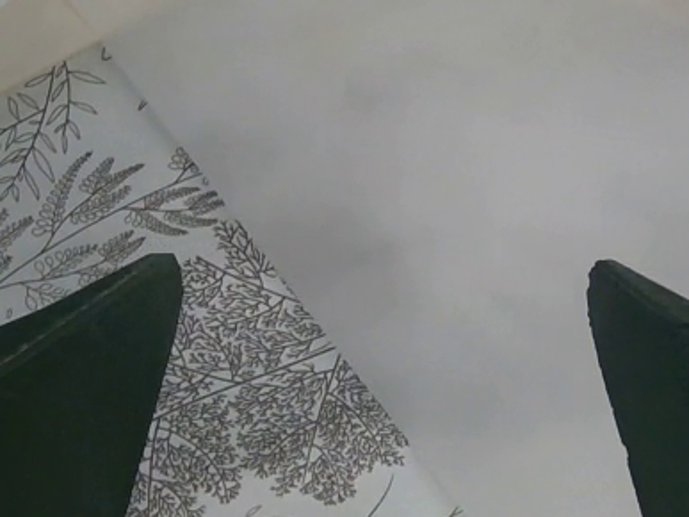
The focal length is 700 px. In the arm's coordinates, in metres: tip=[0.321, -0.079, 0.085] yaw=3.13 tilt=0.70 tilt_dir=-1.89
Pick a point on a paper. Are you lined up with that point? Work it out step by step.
Paper: pixel (440, 57)
Going straight down, the gripper lands at: (329, 202)
Gap right in the picture ≈ 0.033 m
Gap up in the picture ≈ 0.043 m
Picture right, in the arm's axes = (cos(yaw), sin(yaw)) = (cos(3.13), sin(3.13)) = (-1.000, 0.012)
Picture up, in the arm's axes = (-sin(yaw), cos(yaw)) = (-0.012, -1.000)
Move = gap right · picture right + gap up · picture up = 0.033 · (-1.000, 0.012) + 0.043 · (-0.012, -1.000) = (-0.034, -0.043) m
New position = tip + move = (0.321, -0.079) + (-0.034, -0.043) = (0.287, -0.122) m
Length of the move = √((-0.034)² + (-0.043)²) = 0.055 m
Lined up (within 0.02 m)? 0.055 ≥ 0.02, so no
